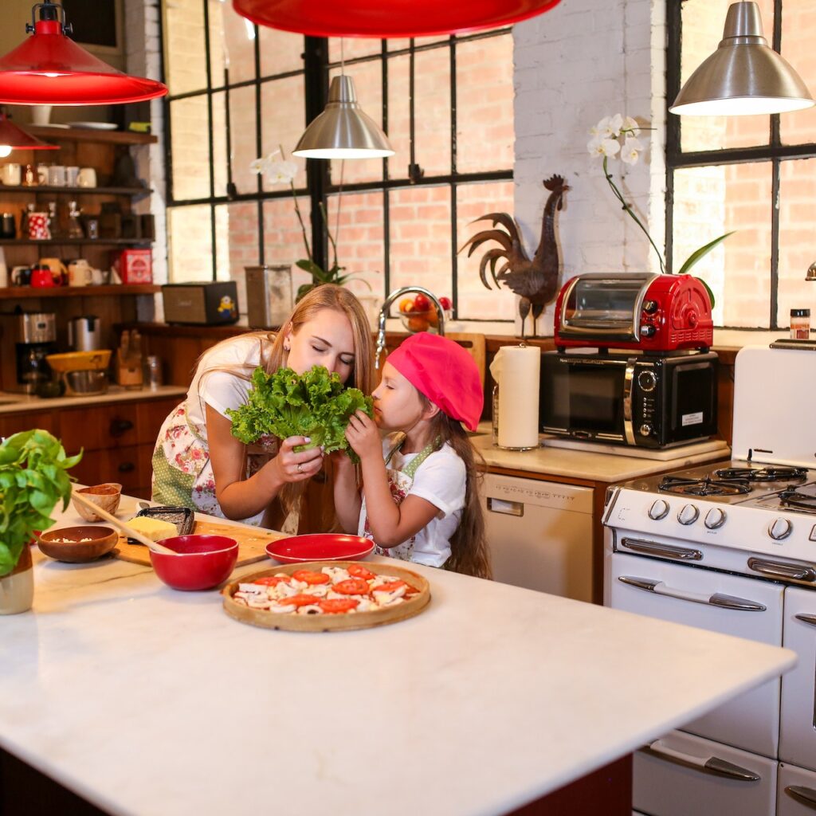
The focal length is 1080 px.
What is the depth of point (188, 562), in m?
1.903
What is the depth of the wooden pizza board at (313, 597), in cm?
170.2
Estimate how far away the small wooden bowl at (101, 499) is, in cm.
249.4
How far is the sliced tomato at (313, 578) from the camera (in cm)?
186.9
